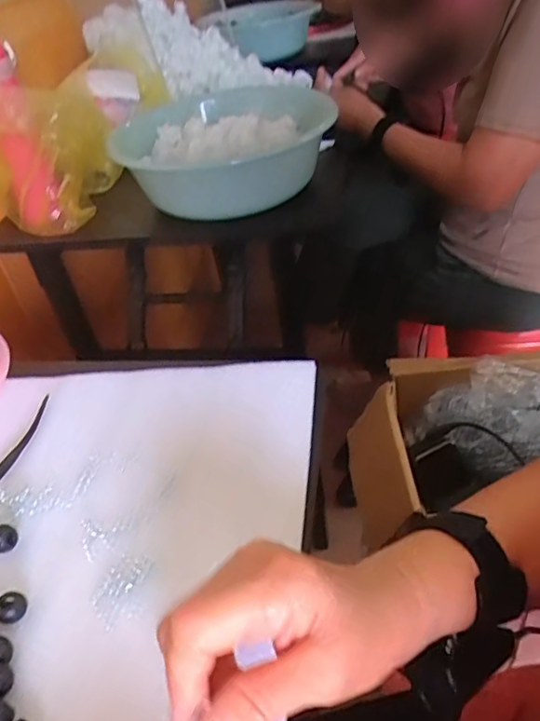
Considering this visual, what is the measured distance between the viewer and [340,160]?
89.9 cm

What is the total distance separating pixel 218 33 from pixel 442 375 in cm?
77.3

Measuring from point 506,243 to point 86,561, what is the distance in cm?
74.5

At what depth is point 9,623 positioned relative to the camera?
328 millimetres

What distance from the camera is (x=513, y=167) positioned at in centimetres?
73.6

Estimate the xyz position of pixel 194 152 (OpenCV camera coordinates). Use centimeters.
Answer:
(-9.2, -25.3, 68.3)

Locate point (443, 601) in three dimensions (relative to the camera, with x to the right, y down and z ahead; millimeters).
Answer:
(88, 122, 284)

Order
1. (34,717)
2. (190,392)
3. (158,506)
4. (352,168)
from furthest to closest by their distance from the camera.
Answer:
(352,168)
(190,392)
(158,506)
(34,717)

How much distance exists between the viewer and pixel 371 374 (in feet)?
4.589

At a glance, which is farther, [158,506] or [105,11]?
[105,11]

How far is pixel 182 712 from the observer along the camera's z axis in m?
0.232

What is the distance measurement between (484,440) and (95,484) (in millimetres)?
441

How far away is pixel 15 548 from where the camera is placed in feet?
1.210

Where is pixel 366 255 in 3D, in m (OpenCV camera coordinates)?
(0.162, -0.176, 0.942)

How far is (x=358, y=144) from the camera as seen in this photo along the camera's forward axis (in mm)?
837

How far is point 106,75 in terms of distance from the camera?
0.870 m

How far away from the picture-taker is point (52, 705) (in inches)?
11.51

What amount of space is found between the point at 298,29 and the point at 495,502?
1.181 m

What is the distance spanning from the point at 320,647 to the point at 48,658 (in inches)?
6.71

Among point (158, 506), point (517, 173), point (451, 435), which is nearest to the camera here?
point (158, 506)

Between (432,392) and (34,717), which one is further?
(432,392)

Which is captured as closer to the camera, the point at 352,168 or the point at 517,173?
the point at 517,173

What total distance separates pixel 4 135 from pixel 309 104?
0.398 meters
